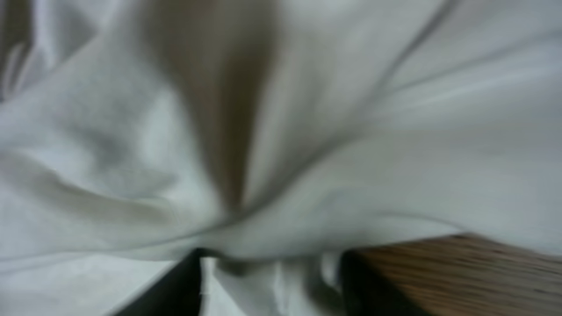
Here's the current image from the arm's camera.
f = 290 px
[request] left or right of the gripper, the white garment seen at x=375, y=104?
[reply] right
